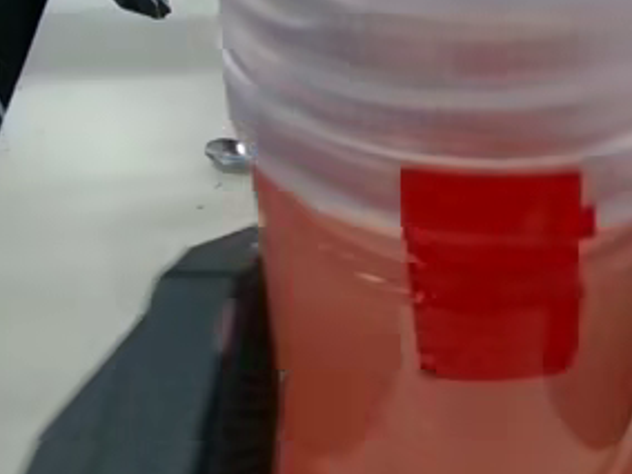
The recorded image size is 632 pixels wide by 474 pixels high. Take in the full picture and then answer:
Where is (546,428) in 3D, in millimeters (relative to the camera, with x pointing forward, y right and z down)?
(77, 20, 17)

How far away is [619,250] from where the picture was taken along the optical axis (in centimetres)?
6.7

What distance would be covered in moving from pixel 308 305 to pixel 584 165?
0.027m

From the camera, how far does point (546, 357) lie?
0.071 metres

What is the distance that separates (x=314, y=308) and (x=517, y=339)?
17 mm

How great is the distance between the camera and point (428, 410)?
0.247 ft

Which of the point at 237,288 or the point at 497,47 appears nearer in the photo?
the point at 497,47

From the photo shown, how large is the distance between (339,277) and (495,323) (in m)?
0.013

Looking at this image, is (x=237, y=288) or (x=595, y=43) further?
(x=237, y=288)

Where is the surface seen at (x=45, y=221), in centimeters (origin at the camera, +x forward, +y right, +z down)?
(31.3, -9.5, -0.6)

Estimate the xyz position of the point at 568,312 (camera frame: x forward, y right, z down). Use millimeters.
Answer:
(69, 20, 6)

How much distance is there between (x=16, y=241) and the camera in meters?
0.306

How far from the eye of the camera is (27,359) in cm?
26.8

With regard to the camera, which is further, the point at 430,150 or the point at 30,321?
the point at 30,321

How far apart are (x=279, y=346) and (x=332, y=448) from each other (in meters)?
0.011

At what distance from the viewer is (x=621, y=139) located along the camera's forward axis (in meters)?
0.060

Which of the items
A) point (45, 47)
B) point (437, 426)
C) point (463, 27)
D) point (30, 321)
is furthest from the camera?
point (45, 47)

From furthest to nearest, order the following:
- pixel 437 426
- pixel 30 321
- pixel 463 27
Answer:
pixel 30 321, pixel 437 426, pixel 463 27

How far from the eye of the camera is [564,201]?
0.201 feet

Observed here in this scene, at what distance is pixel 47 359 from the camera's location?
26.8cm

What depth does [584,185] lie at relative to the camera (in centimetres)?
6.1
